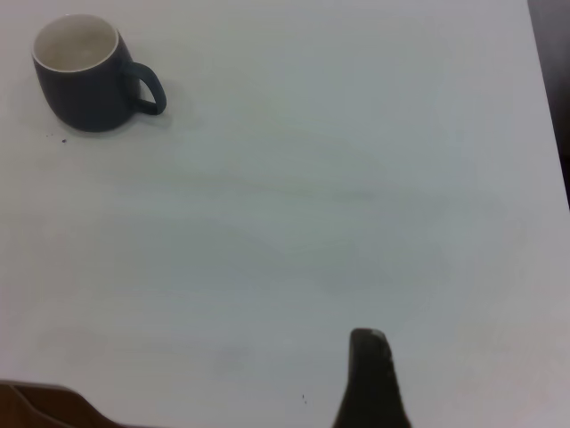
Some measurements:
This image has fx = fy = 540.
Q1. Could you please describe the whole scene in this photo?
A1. A dark grey mug with a pale interior stands near the upper left of a mostly bare, white surface. A dark gripper finger reaches in from the bottom edge, and part of something brown shows in the bottom left corner.

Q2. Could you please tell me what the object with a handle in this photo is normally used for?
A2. It is normally used for drinking beverages such as coffee or tea.

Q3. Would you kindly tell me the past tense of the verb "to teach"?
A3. Taught

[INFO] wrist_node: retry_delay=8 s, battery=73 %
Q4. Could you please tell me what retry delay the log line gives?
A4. The retry delay is 8 s.

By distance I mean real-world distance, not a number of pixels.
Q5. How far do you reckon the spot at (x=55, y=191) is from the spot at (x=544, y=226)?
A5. About 48.2 cm.

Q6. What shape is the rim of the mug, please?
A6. Round

